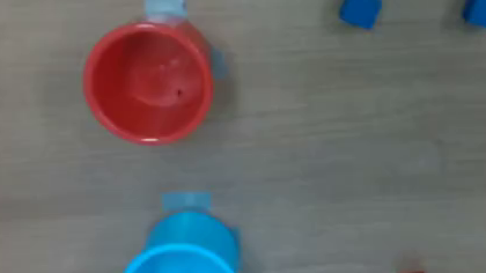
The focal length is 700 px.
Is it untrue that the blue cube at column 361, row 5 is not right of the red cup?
yes

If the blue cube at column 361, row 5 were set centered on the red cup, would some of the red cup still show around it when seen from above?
yes

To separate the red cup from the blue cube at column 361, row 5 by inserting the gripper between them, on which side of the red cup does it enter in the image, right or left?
right

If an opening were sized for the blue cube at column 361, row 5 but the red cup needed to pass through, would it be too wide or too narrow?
too narrow

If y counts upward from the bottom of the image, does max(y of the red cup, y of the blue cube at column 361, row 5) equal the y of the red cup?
no

